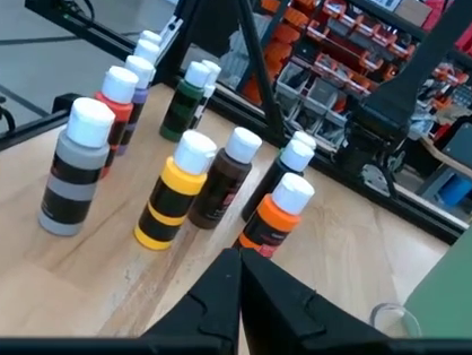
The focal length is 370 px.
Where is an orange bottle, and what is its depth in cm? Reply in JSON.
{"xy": [273, 221], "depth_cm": 28.5}
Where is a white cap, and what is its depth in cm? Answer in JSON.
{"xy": [90, 122], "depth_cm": 22.7}
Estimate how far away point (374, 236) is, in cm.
51.1
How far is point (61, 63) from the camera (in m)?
2.61
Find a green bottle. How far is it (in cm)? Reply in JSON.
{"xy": [191, 86], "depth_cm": 44.5}
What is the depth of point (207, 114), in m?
0.61
